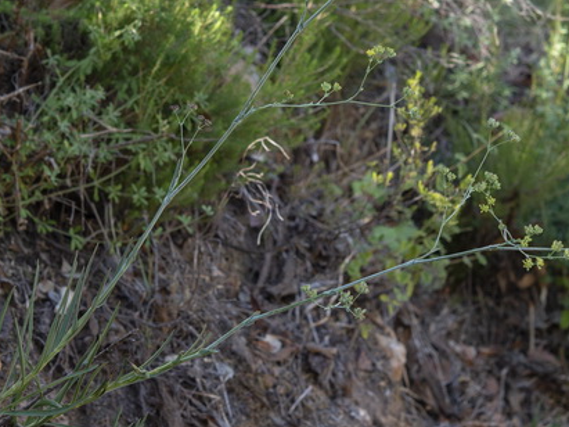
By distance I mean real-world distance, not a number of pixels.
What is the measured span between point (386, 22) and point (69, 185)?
1133 millimetres

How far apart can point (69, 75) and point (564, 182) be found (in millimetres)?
1554

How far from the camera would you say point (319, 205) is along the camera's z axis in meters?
2.92

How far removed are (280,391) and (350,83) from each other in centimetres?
102

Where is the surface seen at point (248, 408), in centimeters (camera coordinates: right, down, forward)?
(-8, 45, 247)

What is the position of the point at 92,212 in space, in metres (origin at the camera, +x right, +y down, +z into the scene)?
(-0.44, 0.00, 2.45)

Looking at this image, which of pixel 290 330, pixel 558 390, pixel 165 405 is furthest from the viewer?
pixel 558 390

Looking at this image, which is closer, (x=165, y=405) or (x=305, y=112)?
(x=165, y=405)

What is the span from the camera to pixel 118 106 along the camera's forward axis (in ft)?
8.18

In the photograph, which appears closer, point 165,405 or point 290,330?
point 165,405

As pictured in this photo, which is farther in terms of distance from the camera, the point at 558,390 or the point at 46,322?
the point at 558,390

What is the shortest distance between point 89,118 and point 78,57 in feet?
0.84

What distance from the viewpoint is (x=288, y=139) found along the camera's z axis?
8.81ft

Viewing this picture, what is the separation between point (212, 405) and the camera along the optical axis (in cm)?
236

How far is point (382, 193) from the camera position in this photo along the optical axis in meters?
2.83

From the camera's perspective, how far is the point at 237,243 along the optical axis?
2718mm

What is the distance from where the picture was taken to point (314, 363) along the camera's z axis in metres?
2.68

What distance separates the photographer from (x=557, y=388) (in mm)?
3181

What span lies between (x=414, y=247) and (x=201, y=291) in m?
0.68

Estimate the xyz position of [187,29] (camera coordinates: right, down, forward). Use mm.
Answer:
(-227, -429, 2436)

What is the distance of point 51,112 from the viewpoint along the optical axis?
92.7 inches

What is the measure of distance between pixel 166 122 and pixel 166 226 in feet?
0.85

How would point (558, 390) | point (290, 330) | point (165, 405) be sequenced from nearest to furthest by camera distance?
point (165, 405), point (290, 330), point (558, 390)
